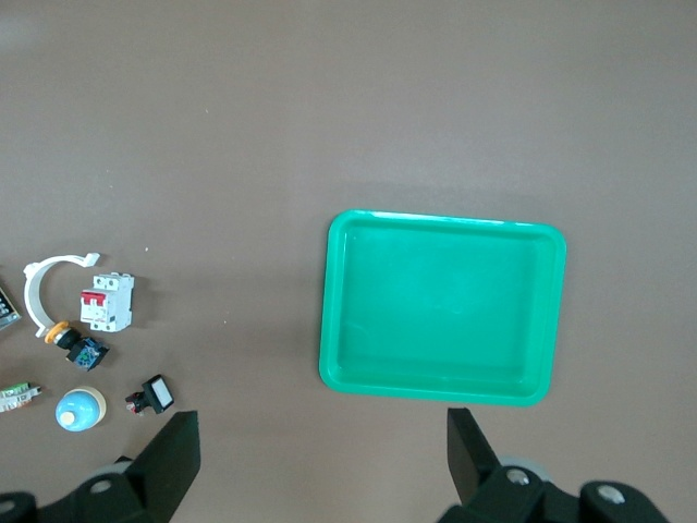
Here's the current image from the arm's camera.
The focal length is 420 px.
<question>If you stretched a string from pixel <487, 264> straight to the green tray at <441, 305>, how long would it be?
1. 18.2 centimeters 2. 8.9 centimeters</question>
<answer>2</answer>
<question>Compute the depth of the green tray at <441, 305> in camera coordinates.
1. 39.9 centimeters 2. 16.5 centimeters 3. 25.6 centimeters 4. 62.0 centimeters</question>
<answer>4</answer>
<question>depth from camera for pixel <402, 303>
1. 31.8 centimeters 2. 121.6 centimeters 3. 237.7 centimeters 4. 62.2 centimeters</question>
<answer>4</answer>
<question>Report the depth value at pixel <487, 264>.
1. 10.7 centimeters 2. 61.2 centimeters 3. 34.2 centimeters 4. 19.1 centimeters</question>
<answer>2</answer>
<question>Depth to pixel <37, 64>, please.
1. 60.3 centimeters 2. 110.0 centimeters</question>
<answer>1</answer>
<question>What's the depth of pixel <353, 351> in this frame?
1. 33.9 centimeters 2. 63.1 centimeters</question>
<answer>2</answer>
